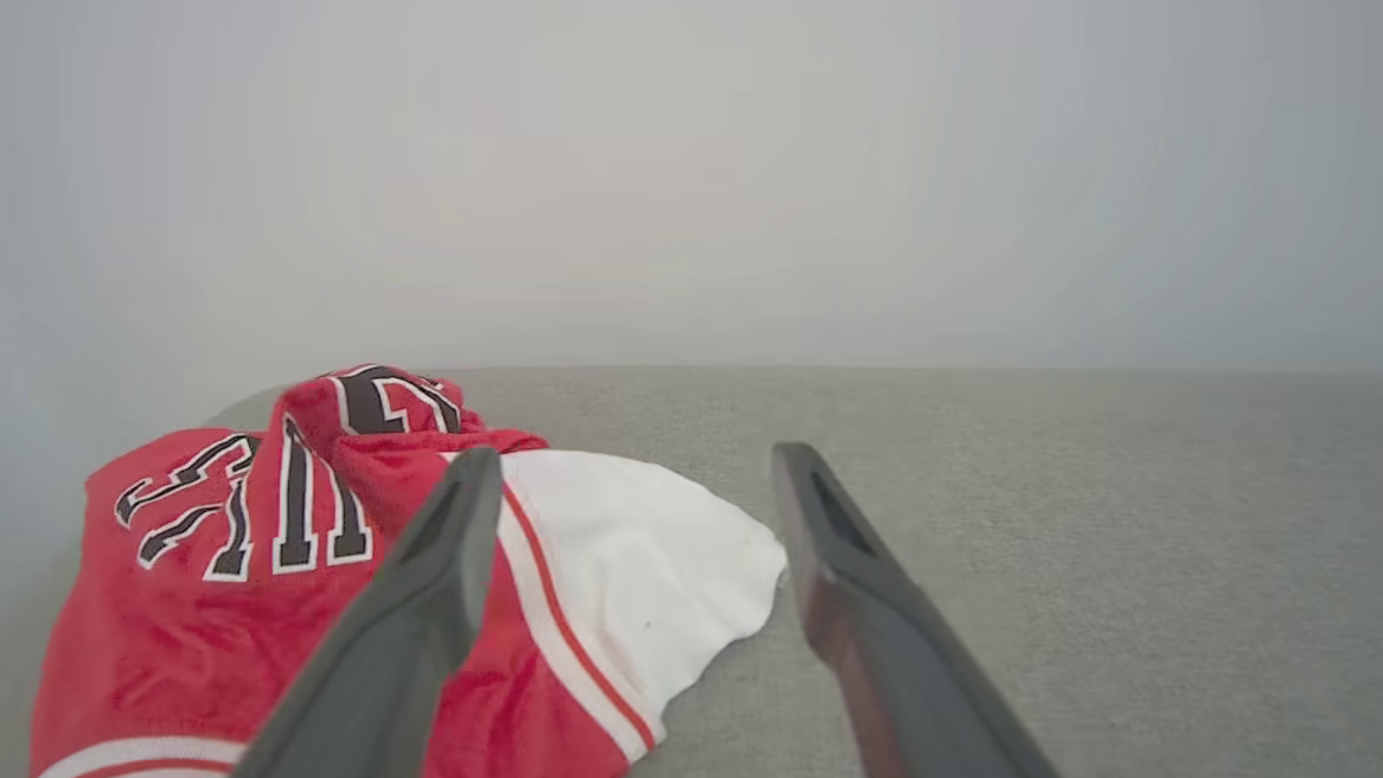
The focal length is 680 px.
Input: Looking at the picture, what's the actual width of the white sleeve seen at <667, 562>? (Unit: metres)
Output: 0.096 m
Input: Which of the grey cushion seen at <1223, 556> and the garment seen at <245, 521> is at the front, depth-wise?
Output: the garment
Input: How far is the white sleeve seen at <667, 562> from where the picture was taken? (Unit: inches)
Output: 9.8 in
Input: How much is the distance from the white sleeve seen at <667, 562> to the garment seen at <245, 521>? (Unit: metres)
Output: 0.144 m
